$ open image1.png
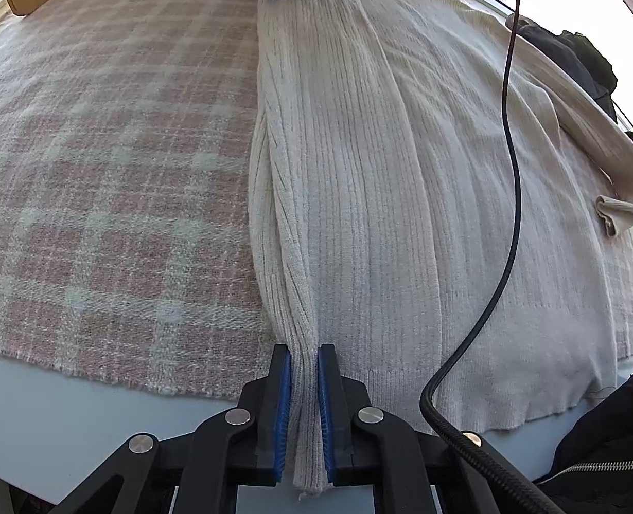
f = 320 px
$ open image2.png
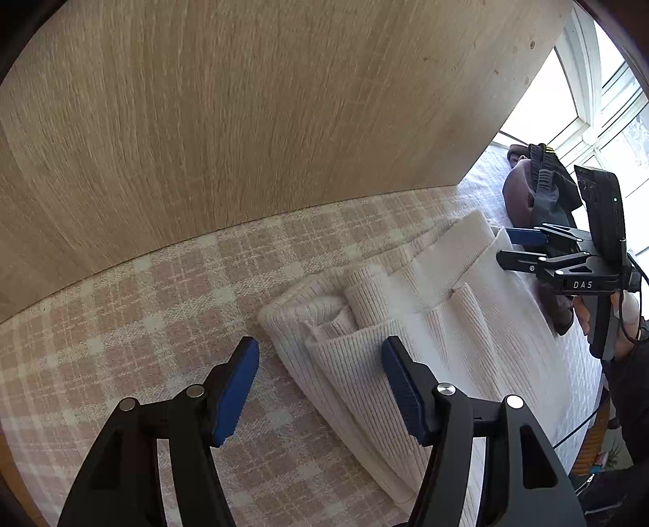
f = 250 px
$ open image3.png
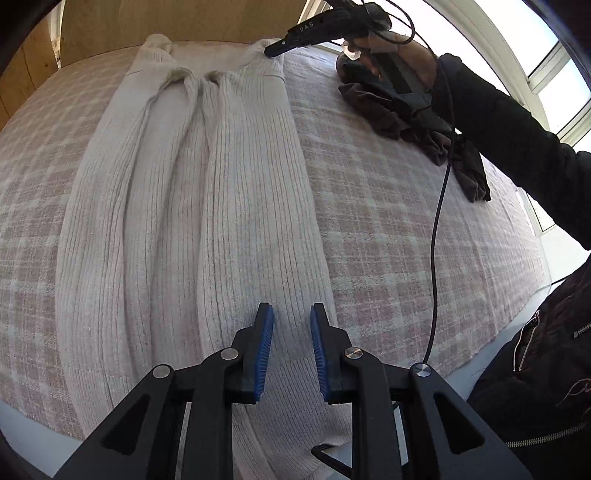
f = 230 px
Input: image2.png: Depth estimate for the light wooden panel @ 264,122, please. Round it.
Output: The depth is 12 centimeters.
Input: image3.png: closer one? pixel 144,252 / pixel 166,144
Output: Pixel 144,252 is closest.
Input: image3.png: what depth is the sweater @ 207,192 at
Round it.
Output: 15 centimeters.
